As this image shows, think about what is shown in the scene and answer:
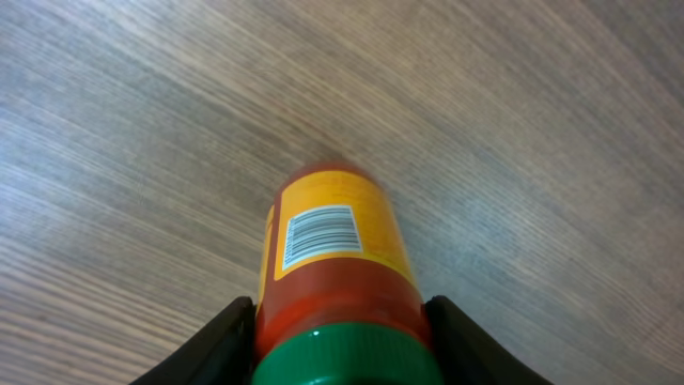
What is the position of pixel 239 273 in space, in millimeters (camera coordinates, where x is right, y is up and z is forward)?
(-63, -49, 214)

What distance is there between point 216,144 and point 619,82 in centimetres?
24.6

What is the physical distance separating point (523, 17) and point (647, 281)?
0.738 ft

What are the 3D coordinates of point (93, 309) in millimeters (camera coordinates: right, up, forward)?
(-151, -70, 207)

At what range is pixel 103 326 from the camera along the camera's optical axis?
0.211m

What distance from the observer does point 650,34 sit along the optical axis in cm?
20.7

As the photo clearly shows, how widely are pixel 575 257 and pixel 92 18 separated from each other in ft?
1.071

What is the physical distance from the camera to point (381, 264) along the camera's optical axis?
0.289 feet

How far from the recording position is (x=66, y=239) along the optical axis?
0.193m

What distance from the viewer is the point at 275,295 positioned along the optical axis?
3.32 inches

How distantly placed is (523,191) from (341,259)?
7.24 inches

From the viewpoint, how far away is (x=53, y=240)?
19.2 cm

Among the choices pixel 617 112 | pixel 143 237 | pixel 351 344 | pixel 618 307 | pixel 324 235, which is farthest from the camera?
pixel 618 307

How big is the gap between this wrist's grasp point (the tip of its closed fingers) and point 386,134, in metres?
0.129

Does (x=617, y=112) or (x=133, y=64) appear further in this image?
(x=617, y=112)

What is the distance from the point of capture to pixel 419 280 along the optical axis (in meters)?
0.234

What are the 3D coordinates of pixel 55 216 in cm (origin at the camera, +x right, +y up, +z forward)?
(-15.8, -1.3, 18.8)

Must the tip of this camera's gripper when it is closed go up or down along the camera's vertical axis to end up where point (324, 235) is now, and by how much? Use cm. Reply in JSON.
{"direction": "up", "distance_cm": 2.2}

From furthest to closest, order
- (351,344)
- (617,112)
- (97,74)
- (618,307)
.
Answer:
(618,307)
(617,112)
(97,74)
(351,344)

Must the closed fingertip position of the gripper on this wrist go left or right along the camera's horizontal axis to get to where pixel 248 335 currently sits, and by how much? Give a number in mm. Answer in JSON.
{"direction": "left", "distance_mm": 21}

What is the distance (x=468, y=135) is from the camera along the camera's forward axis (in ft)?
0.686

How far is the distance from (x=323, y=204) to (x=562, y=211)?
201mm

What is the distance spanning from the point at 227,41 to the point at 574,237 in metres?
0.256

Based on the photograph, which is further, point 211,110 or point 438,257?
point 438,257

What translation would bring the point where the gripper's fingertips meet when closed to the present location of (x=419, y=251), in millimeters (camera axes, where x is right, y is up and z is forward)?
(51, -5, 132)

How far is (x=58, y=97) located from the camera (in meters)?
0.172

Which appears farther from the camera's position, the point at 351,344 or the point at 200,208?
the point at 200,208
